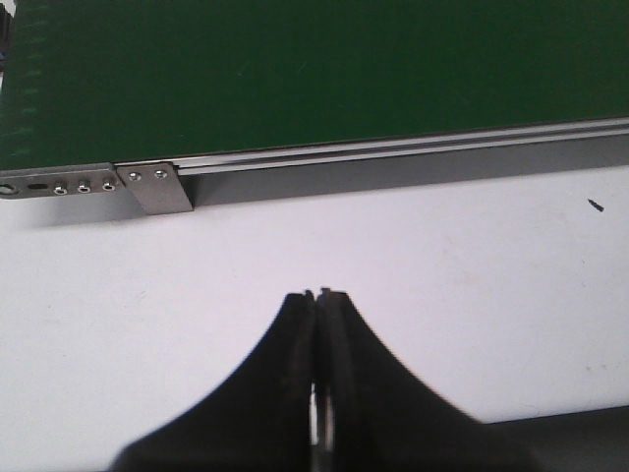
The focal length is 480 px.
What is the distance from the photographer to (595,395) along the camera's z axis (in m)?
0.308

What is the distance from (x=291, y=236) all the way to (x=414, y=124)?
0.383 ft

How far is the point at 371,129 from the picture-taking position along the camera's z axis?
1.014 feet

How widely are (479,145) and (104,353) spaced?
28.0 cm

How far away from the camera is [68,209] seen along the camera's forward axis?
1.164 feet

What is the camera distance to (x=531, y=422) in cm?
30.1

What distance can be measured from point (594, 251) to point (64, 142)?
0.365 meters

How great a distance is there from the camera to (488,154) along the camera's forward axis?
0.382m

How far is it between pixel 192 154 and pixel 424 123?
0.149 meters

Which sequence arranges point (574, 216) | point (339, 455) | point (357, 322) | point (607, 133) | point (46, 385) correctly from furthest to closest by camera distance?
1. point (574, 216)
2. point (607, 133)
3. point (46, 385)
4. point (357, 322)
5. point (339, 455)

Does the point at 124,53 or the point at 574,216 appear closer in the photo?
the point at 124,53

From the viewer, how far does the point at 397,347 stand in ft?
1.043

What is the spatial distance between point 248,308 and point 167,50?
0.184 m

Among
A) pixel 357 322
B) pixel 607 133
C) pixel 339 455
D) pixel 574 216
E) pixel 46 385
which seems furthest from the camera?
pixel 574 216

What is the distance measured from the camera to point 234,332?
1.052 feet

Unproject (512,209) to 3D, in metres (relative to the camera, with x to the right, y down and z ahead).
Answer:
(0.147, -0.003, 0.361)

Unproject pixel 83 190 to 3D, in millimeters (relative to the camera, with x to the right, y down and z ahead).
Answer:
(-144, -15, 302)

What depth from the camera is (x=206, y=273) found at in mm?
337

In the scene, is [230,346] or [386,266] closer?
[230,346]

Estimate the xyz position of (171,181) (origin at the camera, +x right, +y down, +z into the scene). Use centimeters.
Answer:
(-9.3, -2.1, 31.3)

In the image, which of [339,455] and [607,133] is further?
[607,133]

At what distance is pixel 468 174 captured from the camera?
1.226 ft

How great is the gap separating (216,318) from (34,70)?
20.4cm
